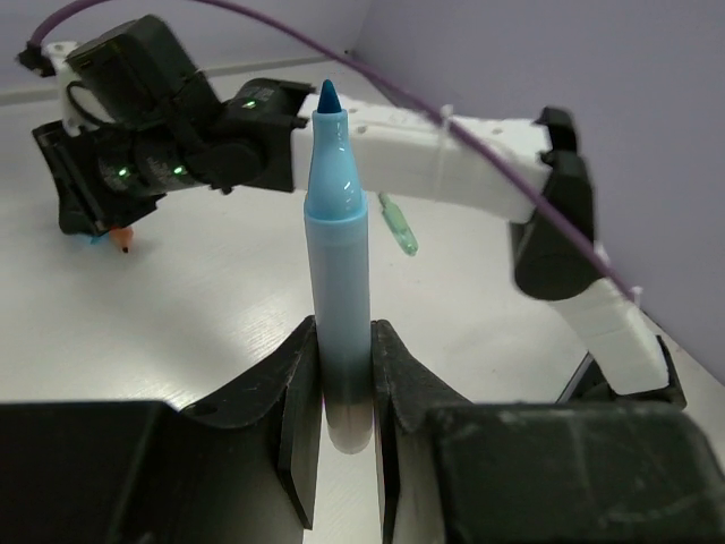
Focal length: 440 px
camera-to-surface at (287, 273) distance: 0.531 m
the surface at (349, 375) z-depth: 0.113 m
distance from camera to the surface at (389, 221): 0.653 m
the surface at (431, 385) distance from lens: 0.087 m
sensor-to-surface at (407, 305) distance: 0.578 m
